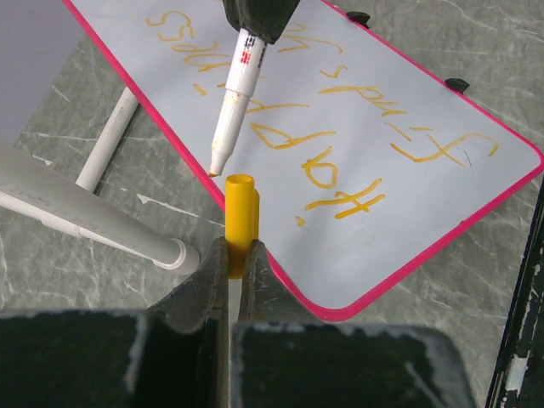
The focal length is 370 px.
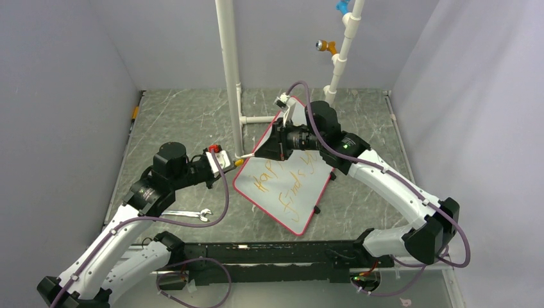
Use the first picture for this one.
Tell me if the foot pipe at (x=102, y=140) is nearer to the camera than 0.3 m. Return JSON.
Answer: {"result": false}
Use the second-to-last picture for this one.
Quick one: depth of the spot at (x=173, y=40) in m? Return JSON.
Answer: {"result_m": 0.337}
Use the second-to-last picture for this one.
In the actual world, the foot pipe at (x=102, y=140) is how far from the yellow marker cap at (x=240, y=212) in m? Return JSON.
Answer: {"result_m": 0.427}
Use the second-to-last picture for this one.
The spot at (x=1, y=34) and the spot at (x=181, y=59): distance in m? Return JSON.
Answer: {"result_m": 0.401}
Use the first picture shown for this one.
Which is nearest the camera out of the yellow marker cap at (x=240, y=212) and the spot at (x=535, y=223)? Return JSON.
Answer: {"result": "yellow marker cap at (x=240, y=212)"}
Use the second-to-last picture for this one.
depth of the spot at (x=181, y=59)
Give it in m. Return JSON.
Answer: {"result_m": 0.320}
